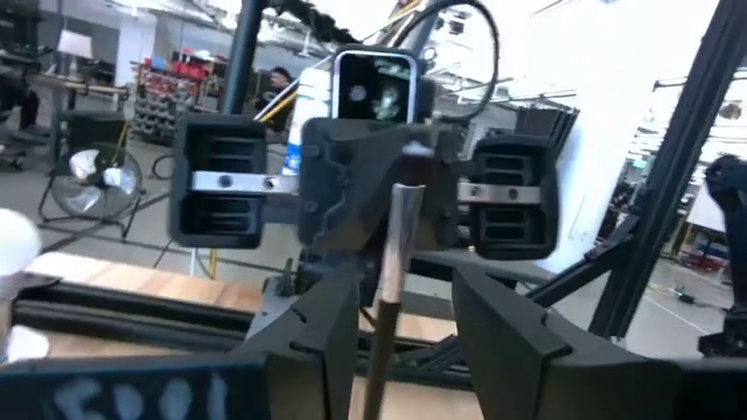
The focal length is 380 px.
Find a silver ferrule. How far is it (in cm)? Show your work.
Position in the image: (405, 194)
Edges: (392, 302), (408, 187)
Apparent size = sqrt((408 - 392)**2 + (302 - 187)**2) = 116 px
Actual size ~ 3.8 cm
Distance = focal length * actual size / apparent size = 380 * 3.8 / 116 = 12.4 cm
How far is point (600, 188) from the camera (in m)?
3.513
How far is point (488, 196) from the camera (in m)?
0.185
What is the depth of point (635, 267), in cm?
43.9
